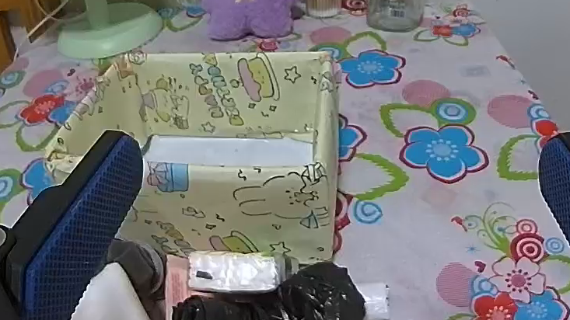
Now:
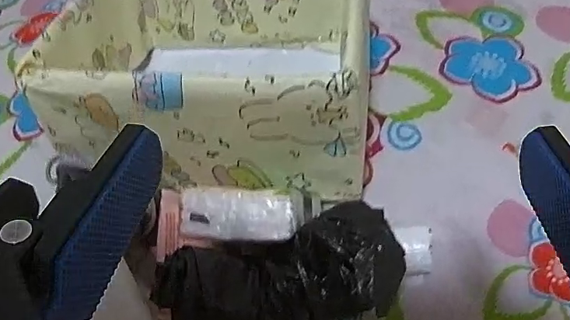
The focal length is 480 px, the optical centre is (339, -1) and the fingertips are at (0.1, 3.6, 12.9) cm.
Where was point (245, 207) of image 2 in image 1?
[240, 266]
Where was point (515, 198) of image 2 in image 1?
[461, 261]
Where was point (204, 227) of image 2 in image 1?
[208, 281]
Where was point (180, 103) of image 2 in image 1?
[185, 187]
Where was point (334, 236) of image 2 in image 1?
[308, 288]
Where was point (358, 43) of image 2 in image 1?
[328, 139]
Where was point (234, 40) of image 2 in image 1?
[222, 130]
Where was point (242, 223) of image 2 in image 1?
[237, 278]
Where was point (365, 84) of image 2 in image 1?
[335, 170]
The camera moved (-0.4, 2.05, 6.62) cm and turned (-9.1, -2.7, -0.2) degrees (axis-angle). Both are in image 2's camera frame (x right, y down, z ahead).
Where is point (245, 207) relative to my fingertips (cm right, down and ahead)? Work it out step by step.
Match in image 1: (240, 266)
Lens distortion: too large to triangulate
Depth ≈ 18.8 cm
Right of the camera ≈ -4.0 cm
Down from the camera ≈ 8.9 cm
Offset = (right, down, depth) − fingertips = (-4.0, 8.9, 18.8) − (0.1, 3.6, 12.9) = (-4.1, 5.3, 5.9) cm
Between the fingers? no
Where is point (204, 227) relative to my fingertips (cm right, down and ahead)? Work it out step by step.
Match in image 1: (208, 281)
Lens distortion: too large to triangulate
Depth ≈ 18.6 cm
Right of the camera ≈ -5.9 cm
Down from the camera ≈ 9.9 cm
Offset = (right, down, depth) − fingertips = (-5.9, 9.9, 18.6) − (0.1, 3.6, 12.9) = (-6.0, 6.3, 5.7) cm
Between the fingers? no
